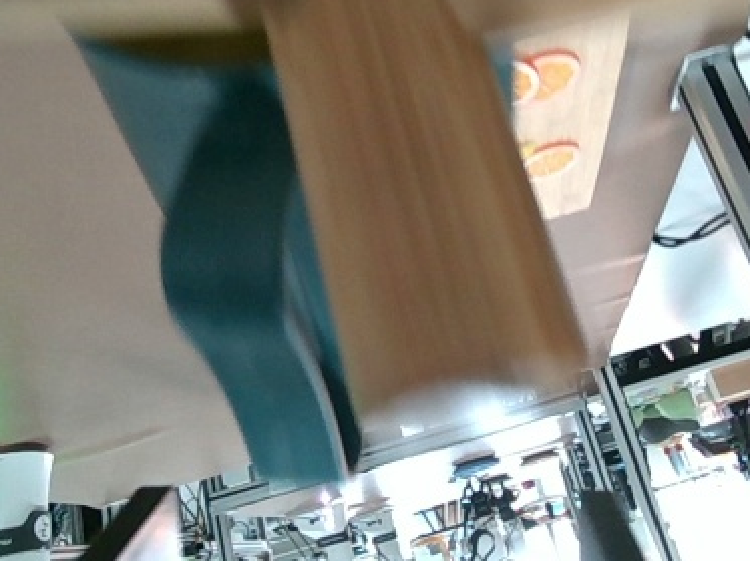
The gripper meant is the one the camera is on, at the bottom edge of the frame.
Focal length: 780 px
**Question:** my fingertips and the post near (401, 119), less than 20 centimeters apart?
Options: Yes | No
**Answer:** Yes

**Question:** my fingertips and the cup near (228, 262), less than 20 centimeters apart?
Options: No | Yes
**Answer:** Yes

